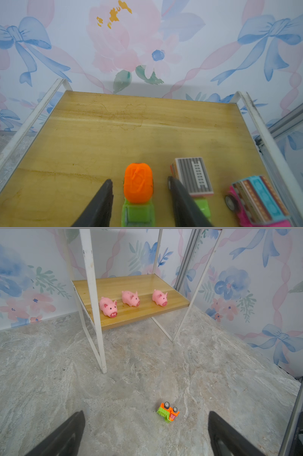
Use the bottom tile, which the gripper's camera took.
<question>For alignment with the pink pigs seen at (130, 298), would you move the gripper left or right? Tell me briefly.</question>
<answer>left</answer>
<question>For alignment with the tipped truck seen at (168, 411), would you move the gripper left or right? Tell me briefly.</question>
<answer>right</answer>
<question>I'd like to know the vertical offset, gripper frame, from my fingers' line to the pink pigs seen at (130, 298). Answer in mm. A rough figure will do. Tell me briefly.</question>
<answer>Shift 45 mm up to line up.</answer>
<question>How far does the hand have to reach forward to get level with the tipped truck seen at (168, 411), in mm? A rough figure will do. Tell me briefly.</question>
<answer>148 mm along the approach axis.</answer>
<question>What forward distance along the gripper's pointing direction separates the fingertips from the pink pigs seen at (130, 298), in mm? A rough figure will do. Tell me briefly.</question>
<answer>About 259 mm.</answer>
